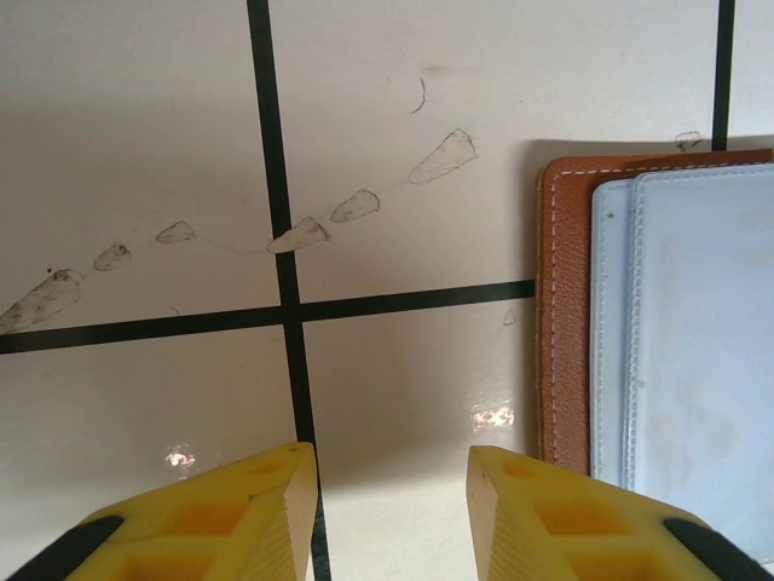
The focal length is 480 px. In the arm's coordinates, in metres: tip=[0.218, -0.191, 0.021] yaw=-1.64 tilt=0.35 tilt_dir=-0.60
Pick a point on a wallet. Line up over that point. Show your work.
Wallet: pixel (569, 182)
Where the gripper would land: (379, 434)
Gap right in the picture: about 0.037 m
Gap up in the picture: about 0.056 m
Picture right, in the arm's axes = (cos(yaw), sin(yaw)) = (cos(-1.64), sin(-1.64)) = (-0.069, -0.998)
Picture up, in the arm's axes = (-sin(yaw), cos(yaw)) = (0.998, -0.069)
Move = gap right * picture right + gap up * picture up = 0.037 * (-0.069, -0.998) + 0.056 * (0.998, -0.069) = (0.053, -0.041) m
Goal = tip + move = (0.218, -0.191) + (0.053, -0.041) = (0.271, -0.232) m
Distance to move = sqrt(0.053^2 + (-0.041)^2) = 0.067 m
Lined up before the move (within 0.02 m)? 0.067 >= 0.02, so no
